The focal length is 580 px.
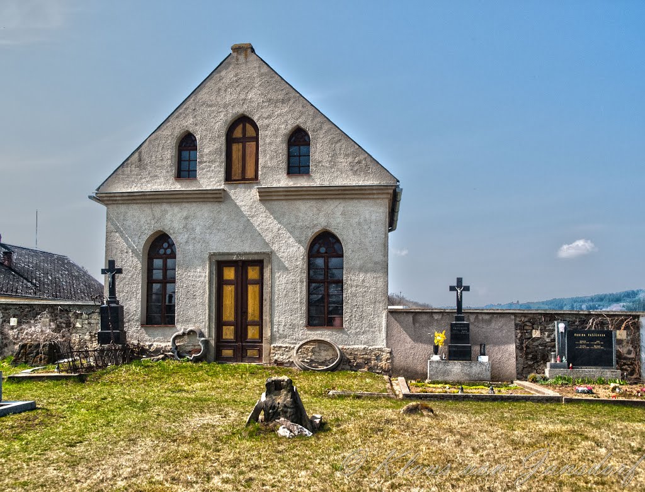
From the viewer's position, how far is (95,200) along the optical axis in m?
17.2

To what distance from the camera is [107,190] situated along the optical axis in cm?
1705

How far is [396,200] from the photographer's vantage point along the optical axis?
55.4 feet

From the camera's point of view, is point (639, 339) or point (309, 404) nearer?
point (309, 404)

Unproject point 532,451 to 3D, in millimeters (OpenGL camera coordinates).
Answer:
(2632, -2580, -7250)

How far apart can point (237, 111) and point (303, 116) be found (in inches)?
77.7

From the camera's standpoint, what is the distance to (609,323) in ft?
48.8

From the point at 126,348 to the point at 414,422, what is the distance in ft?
30.8

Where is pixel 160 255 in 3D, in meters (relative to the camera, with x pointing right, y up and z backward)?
(-4.71, -0.27, -16.80)

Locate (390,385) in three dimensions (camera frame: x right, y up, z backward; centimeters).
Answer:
(156, -319, -1321)

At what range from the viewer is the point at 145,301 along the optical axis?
54.7 feet

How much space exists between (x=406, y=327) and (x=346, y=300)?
68.6 inches

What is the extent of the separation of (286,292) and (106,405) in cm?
652

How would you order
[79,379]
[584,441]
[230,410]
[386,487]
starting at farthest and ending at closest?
[79,379], [230,410], [584,441], [386,487]

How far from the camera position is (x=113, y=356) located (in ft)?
49.0

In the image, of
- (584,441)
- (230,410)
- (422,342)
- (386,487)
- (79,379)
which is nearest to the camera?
(386,487)

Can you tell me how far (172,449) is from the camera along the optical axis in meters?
7.38

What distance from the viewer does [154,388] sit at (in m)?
12.1

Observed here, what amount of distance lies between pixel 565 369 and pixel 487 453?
27.4 feet

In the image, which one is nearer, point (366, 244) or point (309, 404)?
point (309, 404)

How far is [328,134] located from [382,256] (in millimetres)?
3749

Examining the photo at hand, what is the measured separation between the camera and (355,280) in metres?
15.6
